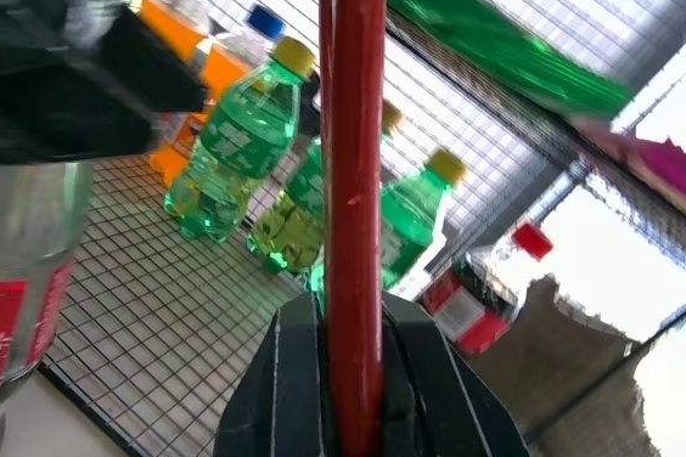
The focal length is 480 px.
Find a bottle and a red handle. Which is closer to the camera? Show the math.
Bottle: at (243, 140), depth: about 33.2 cm
Red handle: at (352, 26), depth: about 6.1 cm
Depths: 6.1 < 33.2
Closer to the camera: red handle
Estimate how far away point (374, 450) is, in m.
0.066
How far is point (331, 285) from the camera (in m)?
0.065
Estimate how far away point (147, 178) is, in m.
0.408
